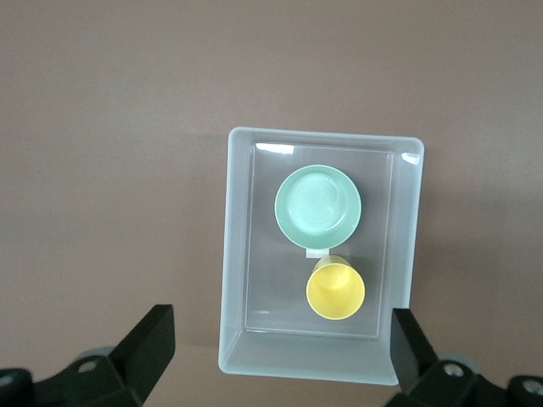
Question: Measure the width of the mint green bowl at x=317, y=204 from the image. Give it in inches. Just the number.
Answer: 4.9

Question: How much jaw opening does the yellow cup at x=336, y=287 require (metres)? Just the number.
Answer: 0.079

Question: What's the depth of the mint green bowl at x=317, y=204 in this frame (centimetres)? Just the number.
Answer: 56.3

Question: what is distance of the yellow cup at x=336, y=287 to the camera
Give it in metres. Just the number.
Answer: 0.534

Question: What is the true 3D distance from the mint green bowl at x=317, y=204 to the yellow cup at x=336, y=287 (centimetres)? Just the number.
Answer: 12.7

